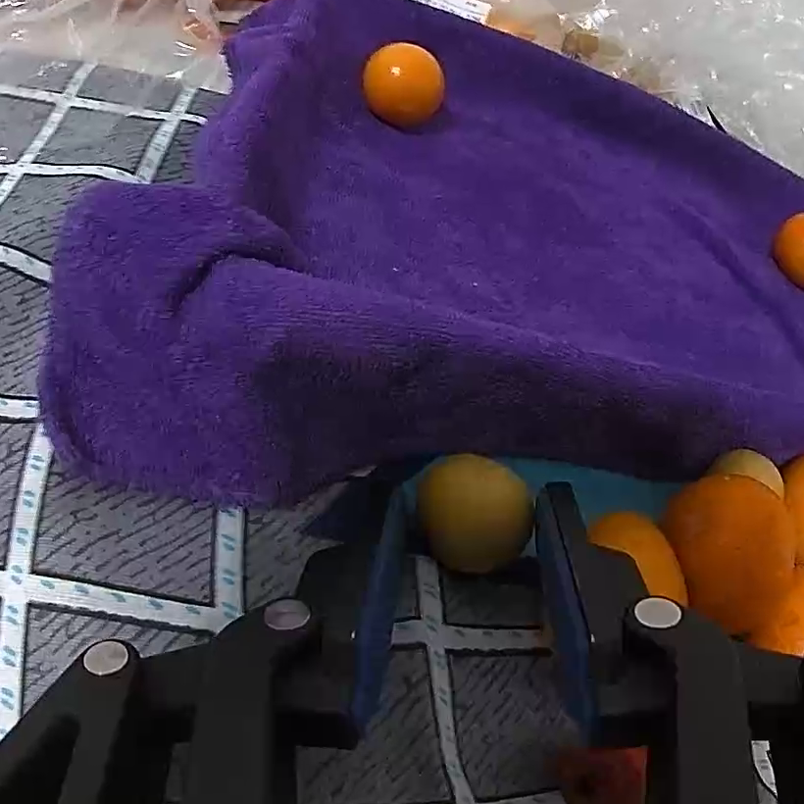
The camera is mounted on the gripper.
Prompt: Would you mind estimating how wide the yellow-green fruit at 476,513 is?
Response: About 2.2 centimetres.

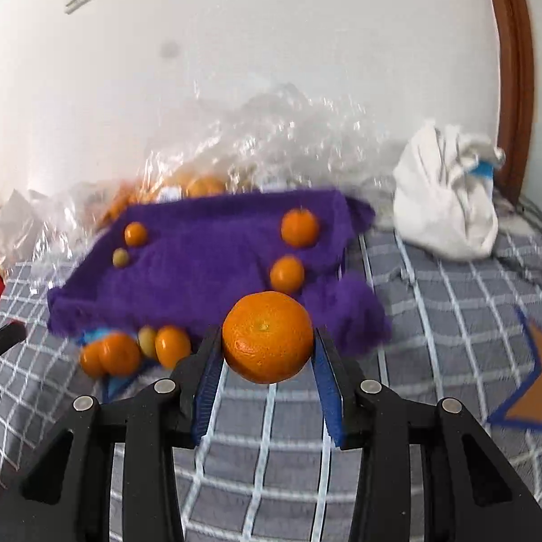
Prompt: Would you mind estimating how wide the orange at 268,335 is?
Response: About 3.6 centimetres.

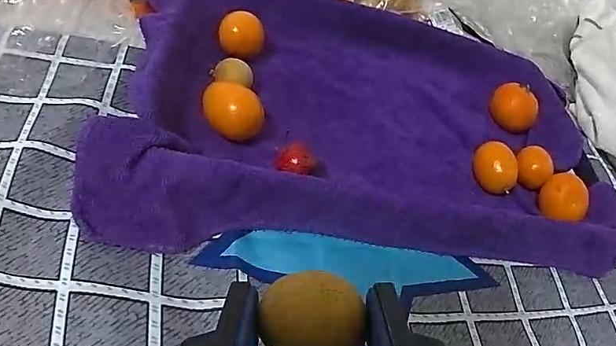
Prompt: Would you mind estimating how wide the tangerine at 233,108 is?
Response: About 3.9 centimetres.

